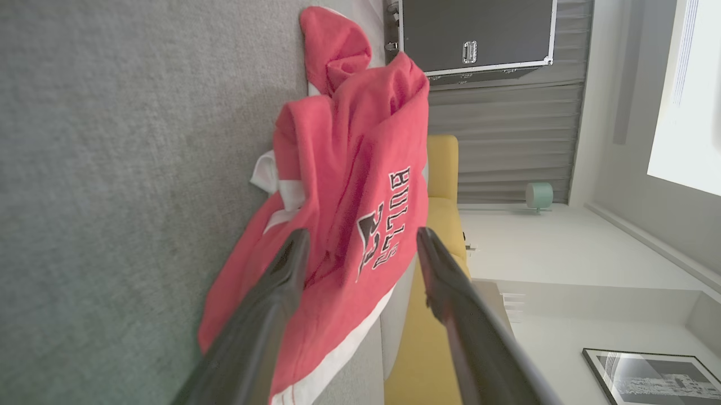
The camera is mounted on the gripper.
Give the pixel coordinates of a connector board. I can't see the connector board here.
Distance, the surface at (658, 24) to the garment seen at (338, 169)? ~146.4 inches
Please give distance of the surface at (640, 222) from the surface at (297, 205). ~140.6 inches
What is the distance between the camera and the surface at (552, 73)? ~116.3 inches
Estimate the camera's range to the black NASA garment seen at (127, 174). No black NASA garment in view, so I can't say.
